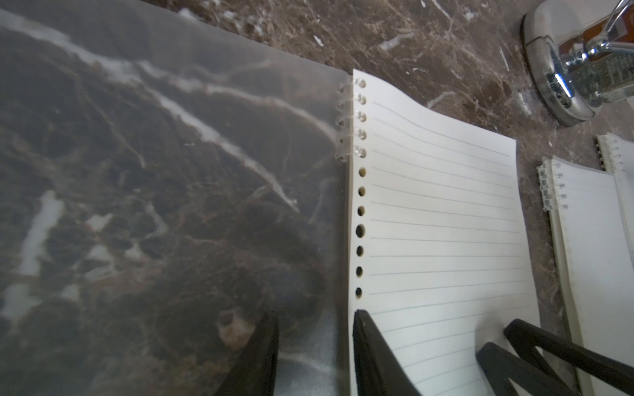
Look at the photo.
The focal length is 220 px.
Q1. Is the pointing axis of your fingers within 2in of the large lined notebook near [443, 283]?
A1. No

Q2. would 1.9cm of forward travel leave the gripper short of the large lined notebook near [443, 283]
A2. Yes

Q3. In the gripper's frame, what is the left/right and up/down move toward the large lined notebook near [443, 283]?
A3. Right: 3.2in; down: 0.8in

